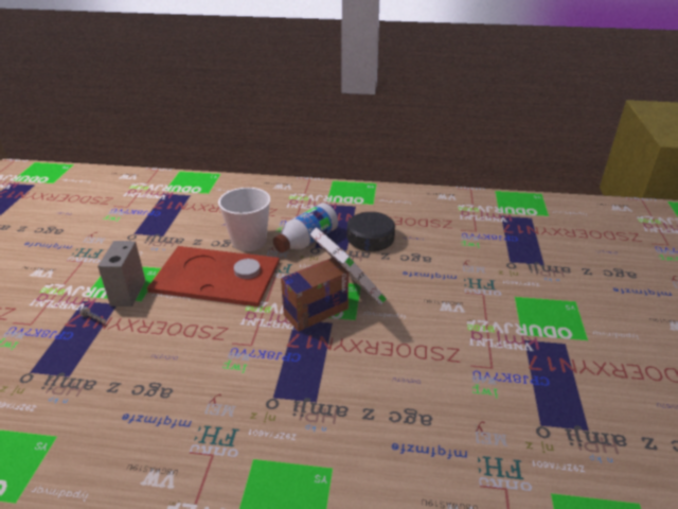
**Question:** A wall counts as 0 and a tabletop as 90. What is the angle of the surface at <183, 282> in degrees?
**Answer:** 90°.

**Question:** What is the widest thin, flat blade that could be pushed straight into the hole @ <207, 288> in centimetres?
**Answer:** 2.2 centimetres.

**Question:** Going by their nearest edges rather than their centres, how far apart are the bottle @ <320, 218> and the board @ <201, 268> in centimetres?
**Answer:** 1.0 centimetres.

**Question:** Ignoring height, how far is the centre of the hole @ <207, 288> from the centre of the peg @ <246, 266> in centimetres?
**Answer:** 7.3 centimetres.

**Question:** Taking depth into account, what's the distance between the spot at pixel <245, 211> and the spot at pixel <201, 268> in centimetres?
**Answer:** 14.0 centimetres.

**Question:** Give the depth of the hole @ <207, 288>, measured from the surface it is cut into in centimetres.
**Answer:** 0.4 centimetres.

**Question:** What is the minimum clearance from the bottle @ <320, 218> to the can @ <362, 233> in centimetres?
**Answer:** 1.9 centimetres.

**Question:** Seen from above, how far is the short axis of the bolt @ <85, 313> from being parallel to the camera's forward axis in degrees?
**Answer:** 30°.

